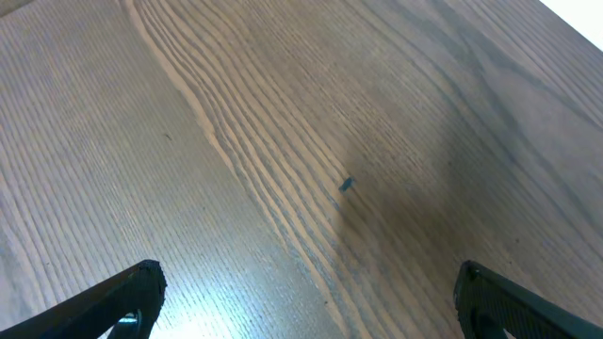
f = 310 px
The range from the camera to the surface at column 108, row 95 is 11.8 in.
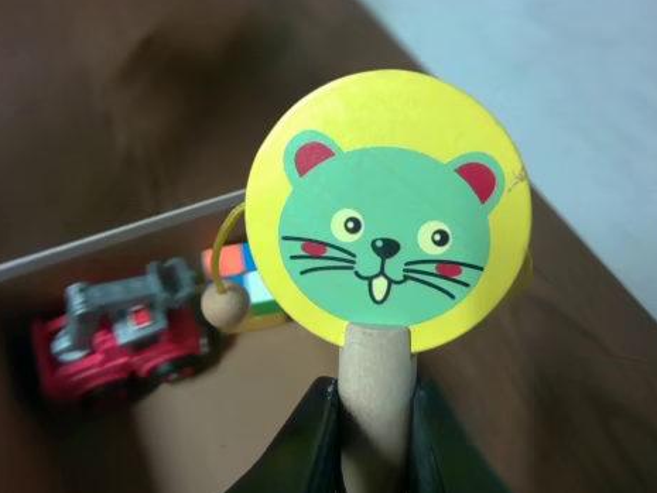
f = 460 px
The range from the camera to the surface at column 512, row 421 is 13.5 in.
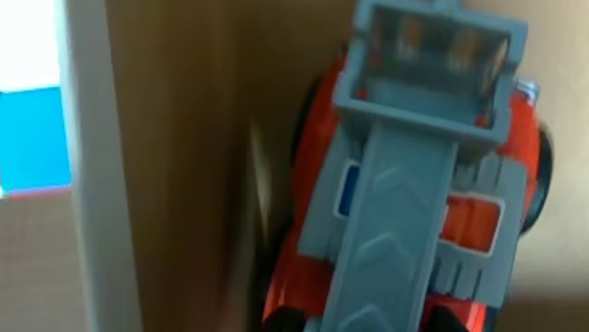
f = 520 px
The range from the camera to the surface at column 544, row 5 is 6.2 in.
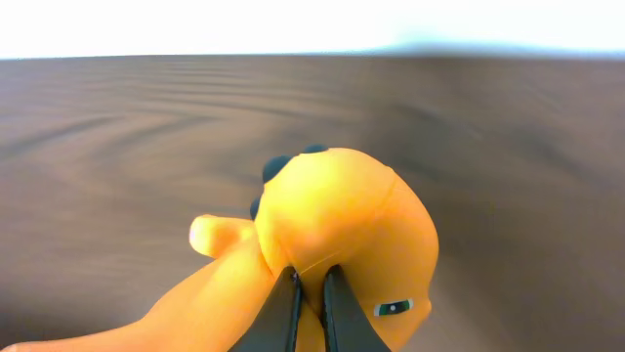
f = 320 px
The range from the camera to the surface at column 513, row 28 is 9.1 in.
